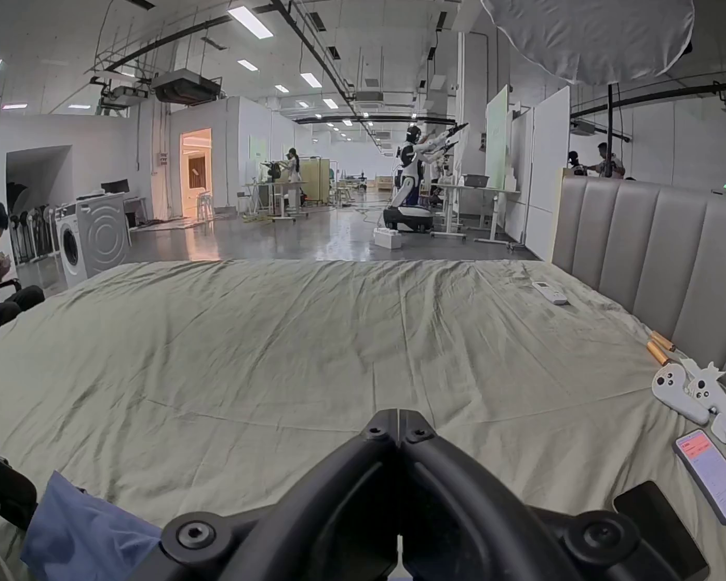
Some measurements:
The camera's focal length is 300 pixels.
[request] Camera-to-pixel (x=454, y=31) range? Report lengths in m. Tell me briefly.
[reply] Pixel (x=454, y=31) appears at a camera distance of 4.66 meters.
[request] Distance of pixel (x=462, y=81) from the lens? Report lengths in m. Tell me briefly.
[reply] The distance from the camera to pixel (x=462, y=81) is 4.72 meters.
[request] Estimate depth: pixel (x=301, y=121). Report lengths in m. Tell me briefly.
[reply] Along the camera's viewing axis, pixel (x=301, y=121) is 6.75 meters out.
[request] How far into the scene is pixel (x=354, y=290), counting from the camera? Report lengths in m. Tell me briefly.
[reply] From the viewpoint of this photo, pixel (x=354, y=290) is 0.78 meters away.
[request] the depth at pixel (x=263, y=126)? Report lengths in m. Tell me briefly.
[reply] Measured from the camera, pixel (x=263, y=126) is 6.81 meters away.
